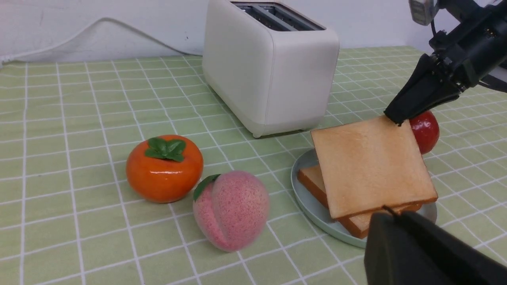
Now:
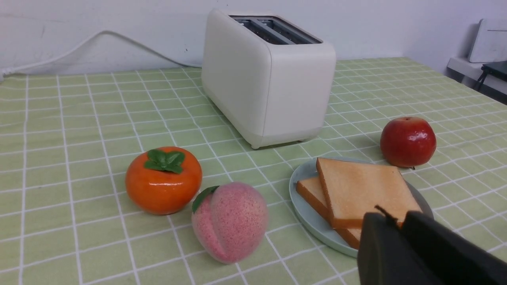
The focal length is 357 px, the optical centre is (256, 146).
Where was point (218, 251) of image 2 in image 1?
[219, 239]
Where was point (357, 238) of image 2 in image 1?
[359, 228]
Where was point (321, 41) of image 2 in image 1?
[323, 28]
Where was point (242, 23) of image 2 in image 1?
[244, 9]
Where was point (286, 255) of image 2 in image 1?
[288, 244]
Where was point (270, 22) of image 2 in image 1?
[272, 8]
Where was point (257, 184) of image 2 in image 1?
[259, 173]
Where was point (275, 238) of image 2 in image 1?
[277, 227]
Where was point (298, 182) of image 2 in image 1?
[299, 171]
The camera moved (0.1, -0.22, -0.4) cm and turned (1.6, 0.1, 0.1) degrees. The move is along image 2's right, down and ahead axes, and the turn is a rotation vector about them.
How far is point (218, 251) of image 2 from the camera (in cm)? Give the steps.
Same point in image 1: (219, 239)
Lens distortion: small
Without the rotation = (219, 239) rotated by (-1.6, -0.1, -0.1) degrees = (218, 250)
Shift in y = 250 - 251 = -1 px, too small to triangulate
Depth ≈ 34.0 cm
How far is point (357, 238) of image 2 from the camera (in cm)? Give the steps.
Same point in image 1: (359, 228)
Lens distortion: small
Without the rotation = (359, 228) rotated by (-1.6, -0.1, -0.1) degrees = (359, 238)
Shift in x = 359 - 357 = 2 px, too small to triangulate
Depth ≈ 39.0 cm
